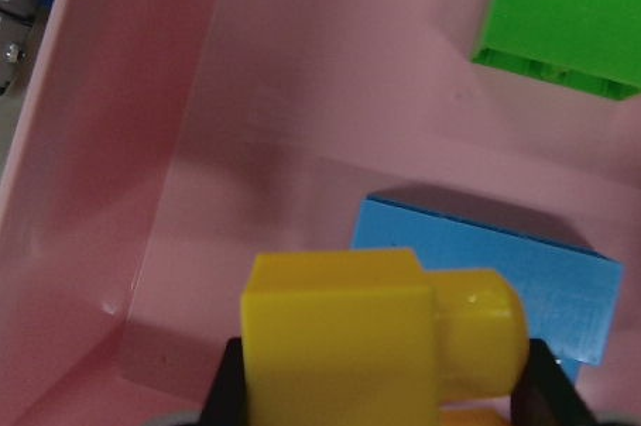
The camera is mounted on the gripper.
Input: Horizontal and vertical move so the jaws point at the green brick? [inches]
Output: right 2.8 / up 3.4
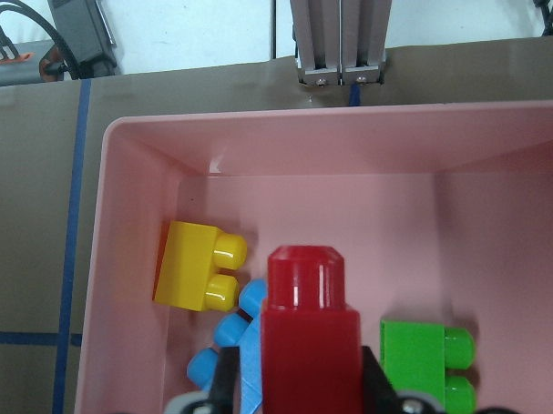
Input: Horizontal and vertical move so the jaws point at the red block? [inches]
Output: right 0.2 / up 0.8
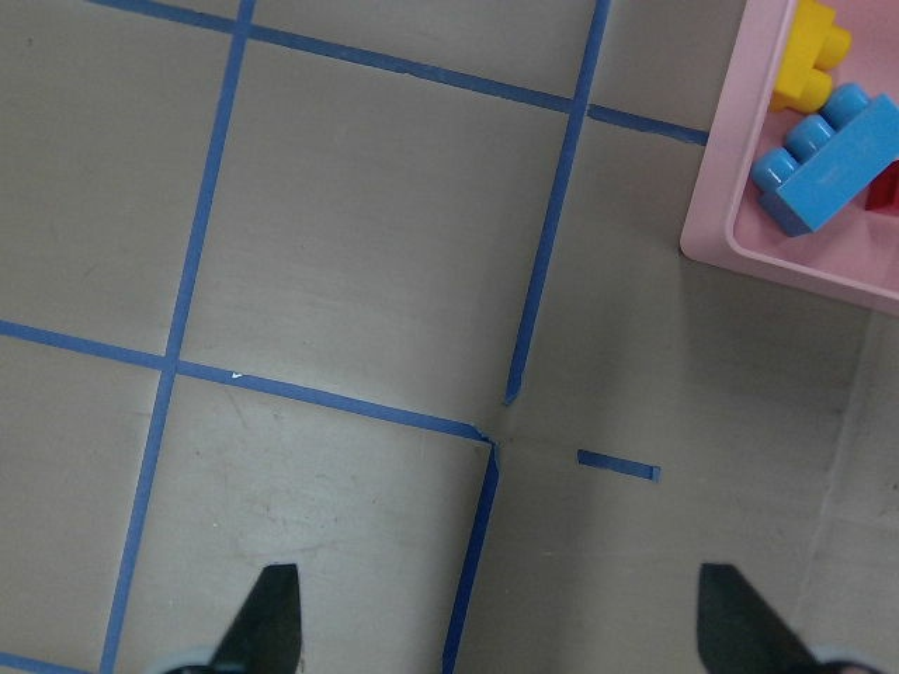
Input: Horizontal and vertical move so the jaws point at the red block? [inches]
Output: right 10.8 / up 4.9
